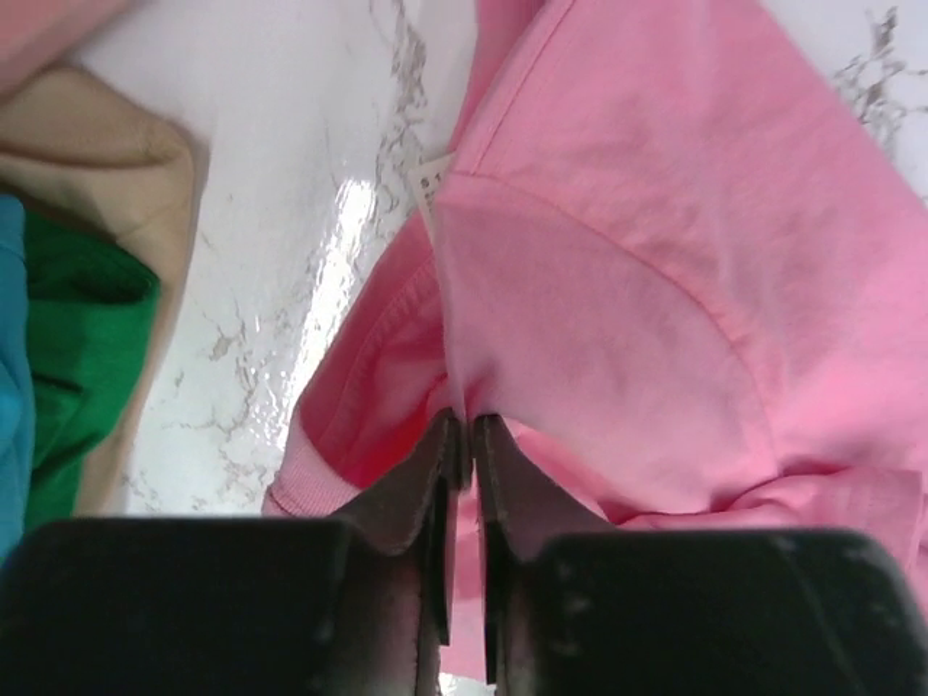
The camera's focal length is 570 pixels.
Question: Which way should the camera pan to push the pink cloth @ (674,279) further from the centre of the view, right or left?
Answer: left

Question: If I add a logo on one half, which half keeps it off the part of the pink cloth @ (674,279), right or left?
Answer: left

